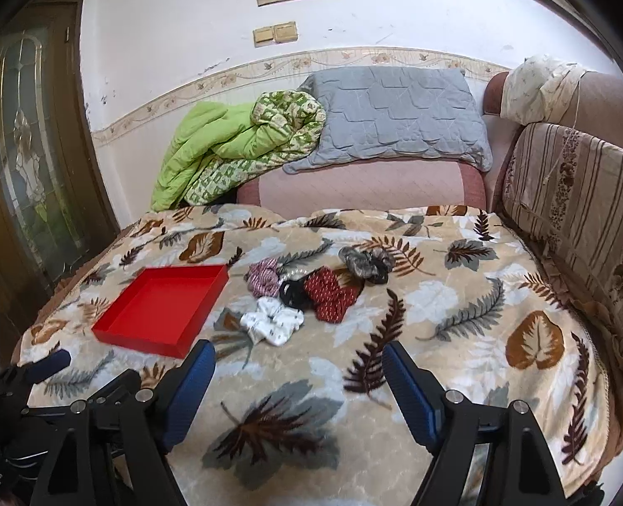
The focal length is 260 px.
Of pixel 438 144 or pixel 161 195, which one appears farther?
pixel 161 195

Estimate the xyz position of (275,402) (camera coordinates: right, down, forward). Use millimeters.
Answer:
(-41, 178, 266)

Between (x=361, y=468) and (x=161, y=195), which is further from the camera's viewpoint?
(x=161, y=195)

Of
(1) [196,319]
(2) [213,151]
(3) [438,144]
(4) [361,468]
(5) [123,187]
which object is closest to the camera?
(4) [361,468]

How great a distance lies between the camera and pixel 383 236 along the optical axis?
2.012 ft

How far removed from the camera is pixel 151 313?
1.458 feet

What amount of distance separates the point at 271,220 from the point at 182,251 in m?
0.273

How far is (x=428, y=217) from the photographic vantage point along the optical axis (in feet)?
2.188

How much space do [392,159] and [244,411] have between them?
2.380ft

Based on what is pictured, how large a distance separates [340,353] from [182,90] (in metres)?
1.173

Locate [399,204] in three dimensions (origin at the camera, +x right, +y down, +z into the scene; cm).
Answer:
(25.5, -14.2, 70.6)

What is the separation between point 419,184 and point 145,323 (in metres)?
0.778

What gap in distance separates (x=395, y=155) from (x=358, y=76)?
1.008 feet

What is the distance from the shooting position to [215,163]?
0.829 m

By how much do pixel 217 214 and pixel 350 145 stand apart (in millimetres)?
463

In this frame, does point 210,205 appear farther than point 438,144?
Yes

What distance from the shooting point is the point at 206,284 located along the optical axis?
518mm

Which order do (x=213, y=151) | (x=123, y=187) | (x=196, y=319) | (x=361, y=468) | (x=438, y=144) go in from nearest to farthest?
(x=361, y=468), (x=196, y=319), (x=438, y=144), (x=213, y=151), (x=123, y=187)

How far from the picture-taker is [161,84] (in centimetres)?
83.3

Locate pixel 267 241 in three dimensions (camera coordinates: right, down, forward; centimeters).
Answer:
(-11.1, -2.8, 64.2)

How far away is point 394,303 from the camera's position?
417 millimetres

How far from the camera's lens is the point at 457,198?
26.49 inches

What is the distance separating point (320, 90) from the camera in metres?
0.711
